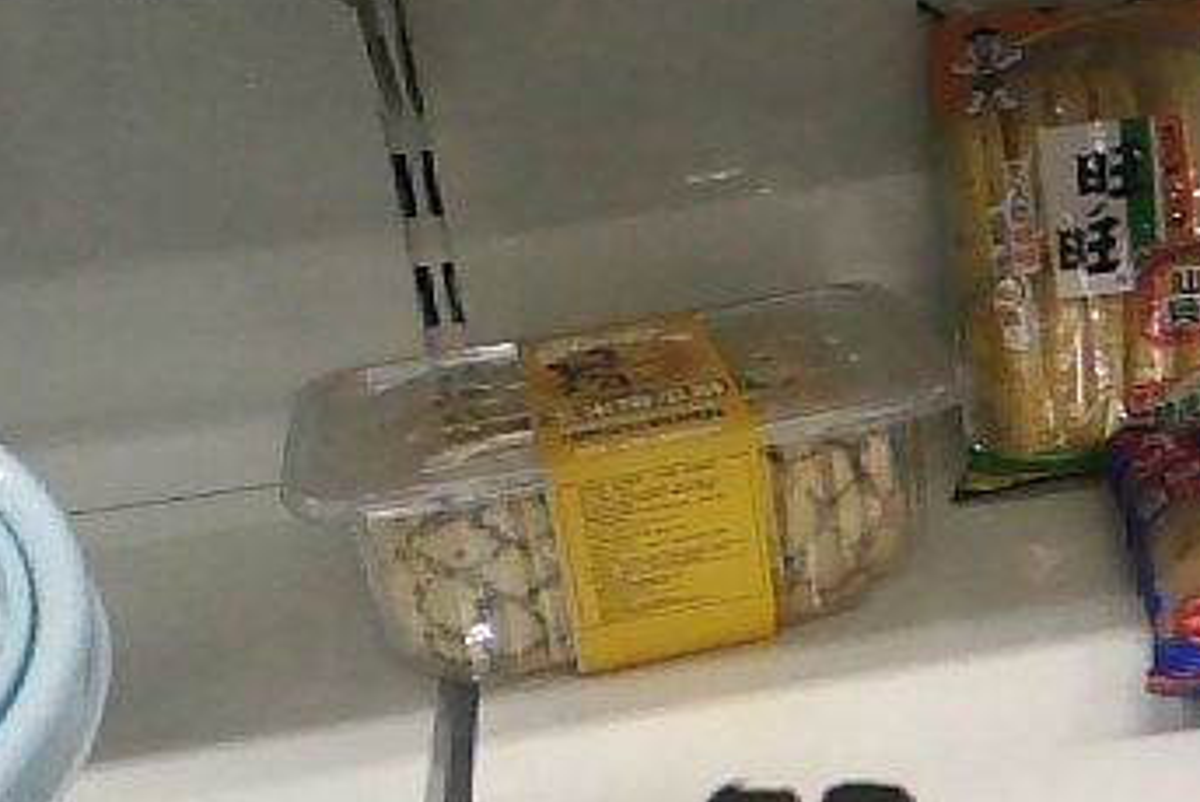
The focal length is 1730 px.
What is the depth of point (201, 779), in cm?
59.0
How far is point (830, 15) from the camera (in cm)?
73.4
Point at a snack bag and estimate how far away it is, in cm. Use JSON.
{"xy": [1089, 264], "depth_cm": 70.8}
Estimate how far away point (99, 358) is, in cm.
75.7
